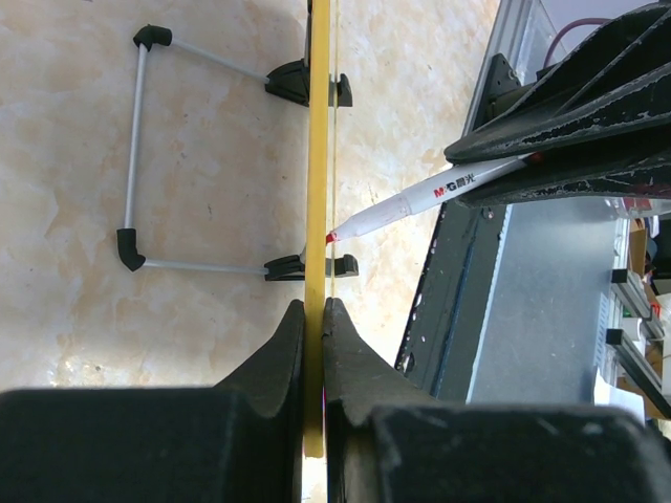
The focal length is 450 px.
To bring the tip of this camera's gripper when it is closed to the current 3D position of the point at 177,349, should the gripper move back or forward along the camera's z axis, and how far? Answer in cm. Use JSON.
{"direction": "forward", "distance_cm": 13.6}

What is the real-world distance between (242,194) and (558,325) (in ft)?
1.844

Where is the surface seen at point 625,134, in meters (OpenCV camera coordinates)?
(0.087, -0.035, 0.138)

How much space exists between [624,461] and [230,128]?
0.327 meters

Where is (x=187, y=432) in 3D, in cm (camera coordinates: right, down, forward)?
(-1.0, 1.3, 3.1)

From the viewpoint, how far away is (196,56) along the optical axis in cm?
31.2

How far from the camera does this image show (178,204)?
294 mm

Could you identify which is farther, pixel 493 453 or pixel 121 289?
pixel 121 289

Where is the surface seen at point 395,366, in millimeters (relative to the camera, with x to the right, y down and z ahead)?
(56, 109, 432)

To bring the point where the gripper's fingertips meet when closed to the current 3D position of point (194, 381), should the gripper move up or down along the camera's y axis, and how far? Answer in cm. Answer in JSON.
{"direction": "down", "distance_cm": 6.6}

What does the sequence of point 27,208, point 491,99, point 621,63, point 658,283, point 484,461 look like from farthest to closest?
1. point 658,283
2. point 491,99
3. point 27,208
4. point 621,63
5. point 484,461

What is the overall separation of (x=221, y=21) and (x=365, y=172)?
17.6cm

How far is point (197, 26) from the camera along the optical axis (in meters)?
0.315

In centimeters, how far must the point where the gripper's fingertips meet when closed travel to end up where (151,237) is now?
17.2

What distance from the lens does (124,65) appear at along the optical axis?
10.89 inches

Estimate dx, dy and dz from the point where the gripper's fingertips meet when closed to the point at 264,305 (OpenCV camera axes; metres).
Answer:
(-0.046, 0.021, 0.185)

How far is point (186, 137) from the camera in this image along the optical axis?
30.1cm

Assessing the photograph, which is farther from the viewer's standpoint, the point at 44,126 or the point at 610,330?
the point at 610,330

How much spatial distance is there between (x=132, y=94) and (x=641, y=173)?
271mm

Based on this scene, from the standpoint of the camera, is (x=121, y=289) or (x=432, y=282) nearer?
(x=121, y=289)

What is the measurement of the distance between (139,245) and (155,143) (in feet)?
0.222

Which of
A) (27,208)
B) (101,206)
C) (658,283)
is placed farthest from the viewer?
(658,283)

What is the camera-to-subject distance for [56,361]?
0.236 meters

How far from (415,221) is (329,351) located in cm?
38.8

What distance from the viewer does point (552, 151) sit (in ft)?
0.493

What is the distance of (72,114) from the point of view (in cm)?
25.3

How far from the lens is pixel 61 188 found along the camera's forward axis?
0.246 m
